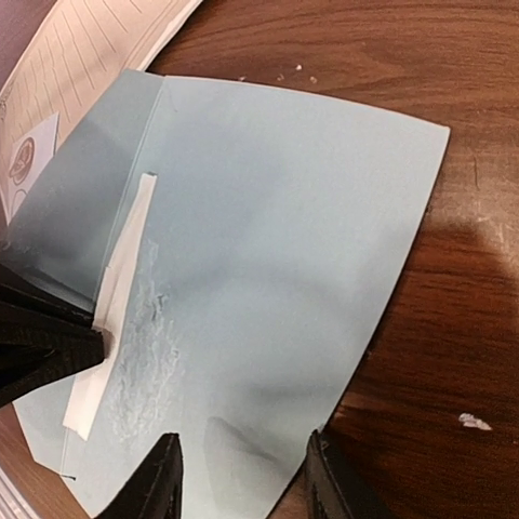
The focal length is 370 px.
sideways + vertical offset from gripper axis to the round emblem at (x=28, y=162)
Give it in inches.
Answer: 5.3 in to the left and 2.4 in up
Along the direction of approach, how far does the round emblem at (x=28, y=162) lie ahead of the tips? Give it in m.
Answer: 0.146 m
